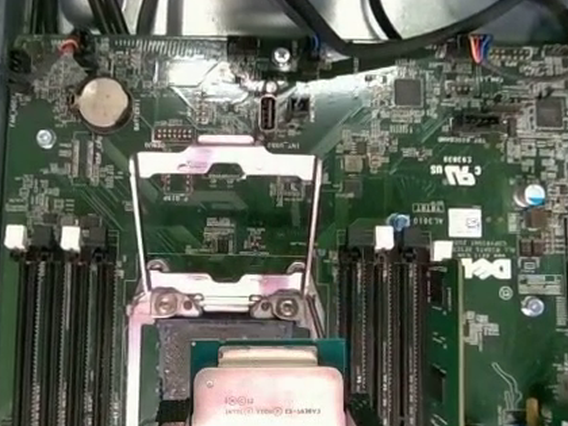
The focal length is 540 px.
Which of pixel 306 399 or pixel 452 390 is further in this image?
pixel 452 390

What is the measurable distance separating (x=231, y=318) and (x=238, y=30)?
0.123m

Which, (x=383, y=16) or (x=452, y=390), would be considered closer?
(x=452, y=390)

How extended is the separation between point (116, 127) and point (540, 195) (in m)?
0.168

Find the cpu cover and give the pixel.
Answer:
(227, 157)

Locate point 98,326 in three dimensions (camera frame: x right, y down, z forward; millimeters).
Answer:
(-72, 44, 203)

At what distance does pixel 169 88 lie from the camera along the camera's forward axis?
21.4 cm

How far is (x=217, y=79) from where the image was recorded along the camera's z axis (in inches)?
8.51

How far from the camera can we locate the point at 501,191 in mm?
223

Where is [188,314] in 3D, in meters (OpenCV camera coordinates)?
(-0.036, 0.039, 0.203)

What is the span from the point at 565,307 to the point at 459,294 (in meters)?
0.066

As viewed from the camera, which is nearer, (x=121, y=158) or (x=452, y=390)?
(x=452, y=390)

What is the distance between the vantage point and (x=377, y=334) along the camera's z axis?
21.1 cm

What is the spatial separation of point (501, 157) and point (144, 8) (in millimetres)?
162

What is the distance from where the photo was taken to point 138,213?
0.665 feet

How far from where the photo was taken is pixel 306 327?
0.209m

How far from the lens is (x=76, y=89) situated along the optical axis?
0.671ft

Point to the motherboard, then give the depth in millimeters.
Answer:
[415,141], 222 millimeters

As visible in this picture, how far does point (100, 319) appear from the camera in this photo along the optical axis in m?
0.203
